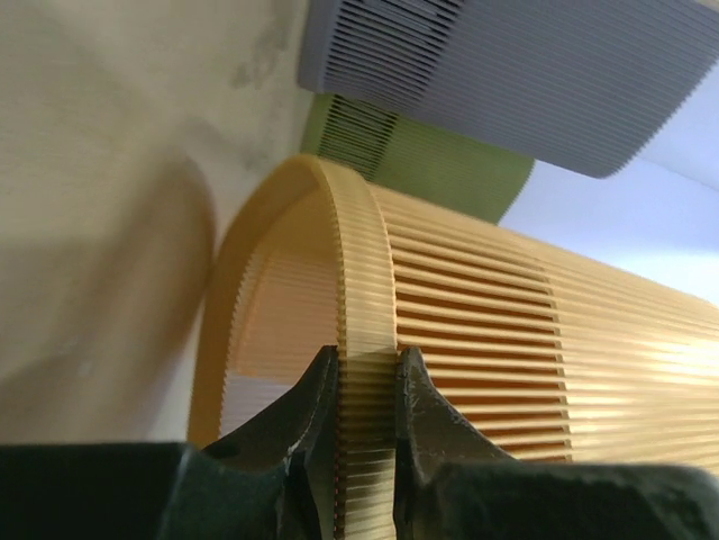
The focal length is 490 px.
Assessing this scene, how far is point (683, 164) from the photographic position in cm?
89.3

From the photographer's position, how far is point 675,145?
836mm

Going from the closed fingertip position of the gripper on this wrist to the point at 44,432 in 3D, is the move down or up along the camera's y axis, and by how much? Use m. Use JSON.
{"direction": "down", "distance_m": 0.025}

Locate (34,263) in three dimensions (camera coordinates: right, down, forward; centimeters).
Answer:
(-7.7, -0.1, 12.1)

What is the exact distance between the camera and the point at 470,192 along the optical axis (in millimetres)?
665

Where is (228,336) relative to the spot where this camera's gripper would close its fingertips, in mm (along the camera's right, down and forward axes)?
(-73, 10, 113)

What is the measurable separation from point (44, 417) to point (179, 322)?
0.13 meters

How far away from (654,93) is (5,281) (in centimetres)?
42.0

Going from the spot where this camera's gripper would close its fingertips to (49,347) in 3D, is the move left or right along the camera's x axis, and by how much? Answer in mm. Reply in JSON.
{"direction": "left", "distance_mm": 92}

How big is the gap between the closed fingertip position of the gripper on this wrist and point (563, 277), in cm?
8.6

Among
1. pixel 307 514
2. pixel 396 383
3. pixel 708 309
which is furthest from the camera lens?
pixel 708 309

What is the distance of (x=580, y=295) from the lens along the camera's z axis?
18.2cm

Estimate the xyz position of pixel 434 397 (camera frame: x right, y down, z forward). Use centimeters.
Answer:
(1.5, 2.6, 9.8)

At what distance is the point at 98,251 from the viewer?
0.15 metres

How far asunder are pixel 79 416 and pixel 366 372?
11.8 cm

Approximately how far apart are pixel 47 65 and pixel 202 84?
0.303ft

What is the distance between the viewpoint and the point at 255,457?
0.07 metres

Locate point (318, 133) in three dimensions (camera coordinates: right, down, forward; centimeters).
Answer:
(-5.1, -17.3, 62.2)

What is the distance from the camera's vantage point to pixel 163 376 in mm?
281

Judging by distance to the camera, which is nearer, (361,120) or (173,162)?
(173,162)

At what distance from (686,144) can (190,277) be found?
90.6cm

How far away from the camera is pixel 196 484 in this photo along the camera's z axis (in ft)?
0.13

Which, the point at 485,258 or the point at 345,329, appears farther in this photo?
the point at 485,258

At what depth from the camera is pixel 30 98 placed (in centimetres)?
9.9

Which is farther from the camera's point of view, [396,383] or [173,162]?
[173,162]

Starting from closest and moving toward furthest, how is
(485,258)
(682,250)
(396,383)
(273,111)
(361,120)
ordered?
(396,383)
(485,258)
(273,111)
(361,120)
(682,250)

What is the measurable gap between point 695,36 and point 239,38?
32.5 centimetres
